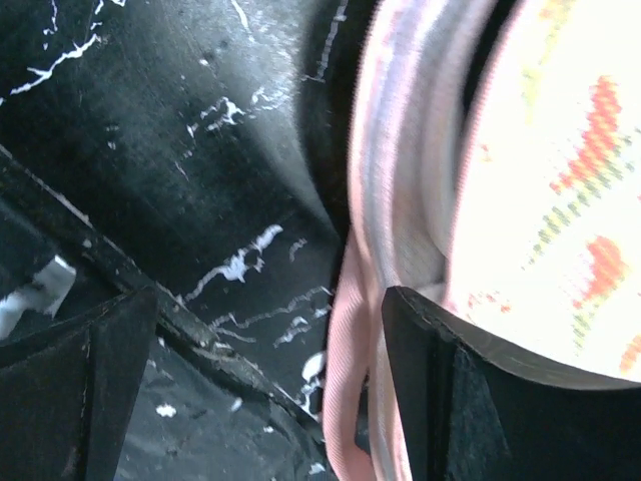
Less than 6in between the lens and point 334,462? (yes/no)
no
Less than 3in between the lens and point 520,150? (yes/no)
no
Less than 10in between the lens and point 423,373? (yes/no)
yes
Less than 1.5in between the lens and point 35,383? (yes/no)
no
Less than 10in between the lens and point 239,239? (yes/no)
yes
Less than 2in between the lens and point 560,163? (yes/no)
no
